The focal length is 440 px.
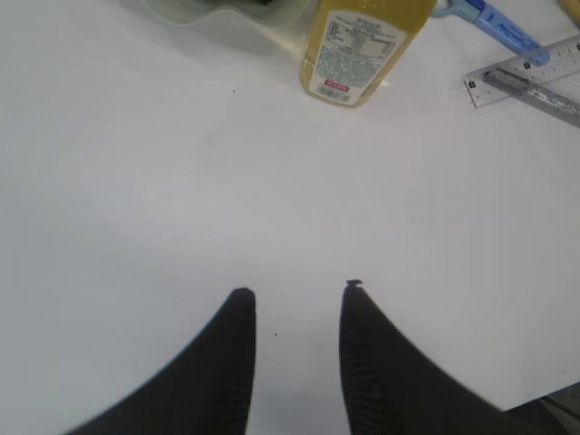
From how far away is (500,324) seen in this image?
345 mm

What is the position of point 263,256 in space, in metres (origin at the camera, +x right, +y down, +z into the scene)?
(-0.020, 0.040, 0.332)

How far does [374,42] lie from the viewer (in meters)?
0.246

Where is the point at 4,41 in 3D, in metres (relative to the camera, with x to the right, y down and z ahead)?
(-0.210, -0.119, 0.329)

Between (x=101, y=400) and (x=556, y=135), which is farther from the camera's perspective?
(x=556, y=135)

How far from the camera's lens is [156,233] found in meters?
0.326

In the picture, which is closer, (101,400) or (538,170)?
(101,400)

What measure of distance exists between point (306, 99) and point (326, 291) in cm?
14.9

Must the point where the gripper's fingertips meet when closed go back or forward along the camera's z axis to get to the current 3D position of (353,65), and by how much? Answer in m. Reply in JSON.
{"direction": "forward", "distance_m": 0.157}

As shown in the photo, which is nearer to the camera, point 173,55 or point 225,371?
point 225,371

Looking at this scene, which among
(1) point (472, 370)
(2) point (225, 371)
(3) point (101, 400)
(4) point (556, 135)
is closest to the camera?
(2) point (225, 371)

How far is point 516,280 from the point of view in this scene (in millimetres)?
350

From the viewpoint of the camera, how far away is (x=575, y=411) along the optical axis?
355mm

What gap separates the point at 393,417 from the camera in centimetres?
6.5

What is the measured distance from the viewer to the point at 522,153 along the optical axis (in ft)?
1.186

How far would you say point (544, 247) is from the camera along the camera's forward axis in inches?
13.99

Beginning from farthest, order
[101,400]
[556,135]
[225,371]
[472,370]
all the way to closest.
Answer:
[556,135]
[472,370]
[101,400]
[225,371]

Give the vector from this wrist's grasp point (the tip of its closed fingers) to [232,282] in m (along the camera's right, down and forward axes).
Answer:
(-0.045, 0.027, 0.207)

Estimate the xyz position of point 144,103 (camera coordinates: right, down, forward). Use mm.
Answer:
(-109, -74, 335)

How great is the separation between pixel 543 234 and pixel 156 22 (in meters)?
0.344

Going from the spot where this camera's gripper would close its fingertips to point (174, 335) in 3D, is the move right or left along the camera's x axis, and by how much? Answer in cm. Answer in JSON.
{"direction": "left", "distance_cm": 8.5}

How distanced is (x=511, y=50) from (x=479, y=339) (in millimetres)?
234

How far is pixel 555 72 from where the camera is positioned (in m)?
0.371

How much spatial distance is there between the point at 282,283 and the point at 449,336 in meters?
0.133

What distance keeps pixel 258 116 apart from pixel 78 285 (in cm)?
17.9

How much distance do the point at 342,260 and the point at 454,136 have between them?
0.135m

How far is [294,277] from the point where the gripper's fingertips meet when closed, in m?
0.214
